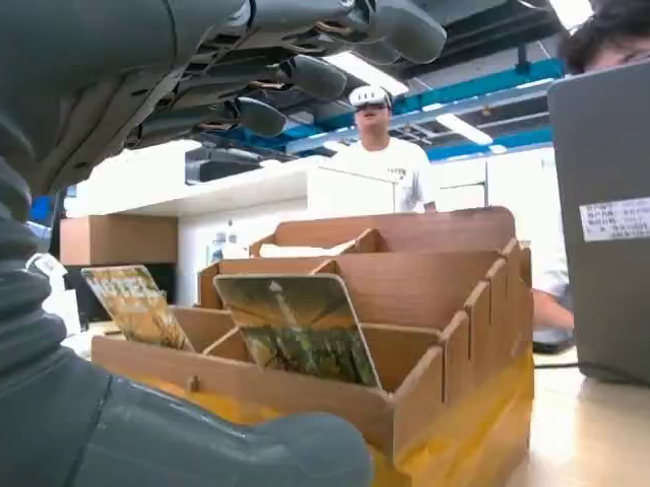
ok so the spot at pixel (187, 321) and the spot at pixel (304, 345), which one is further away from the camera in this shot The spot at pixel (187, 321).
What's the distance to the spot at pixel (339, 308) from the camera position (metres)? Round it. ~0.13m.
how far away is the spot at pixel (400, 350) from the spot at pixel (339, 371)
Use metres. Round it. ~0.03m.
In this picture, how far from the camera is the spot at pixel (500, 467) (metres)? Round it. ~0.19m.
How far is the spot at pixel (289, 338) from where the picture was taken (metres)? Round it. ~0.15m.
